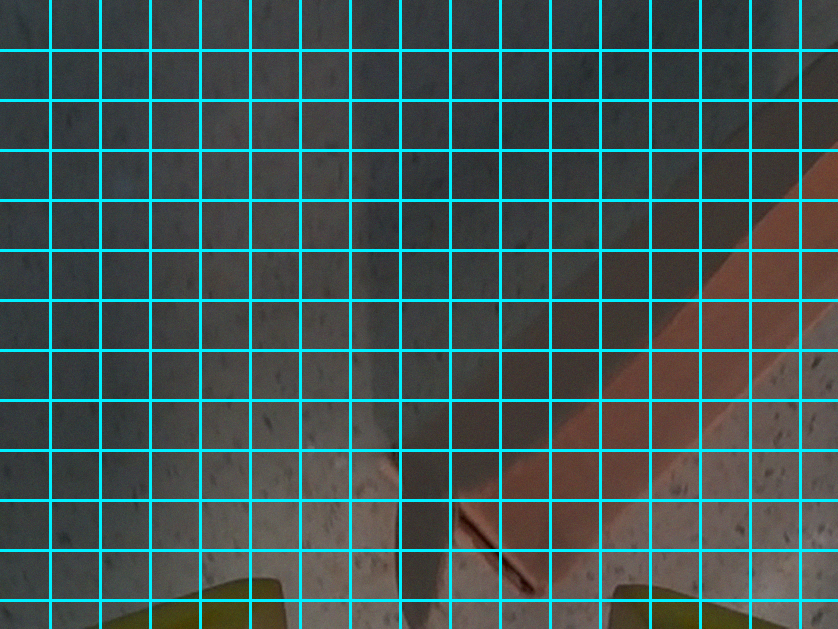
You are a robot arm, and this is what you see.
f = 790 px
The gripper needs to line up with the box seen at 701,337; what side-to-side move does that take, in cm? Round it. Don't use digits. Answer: Right five centimetres.
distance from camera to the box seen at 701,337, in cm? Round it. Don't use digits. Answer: Sixteen centimetres.
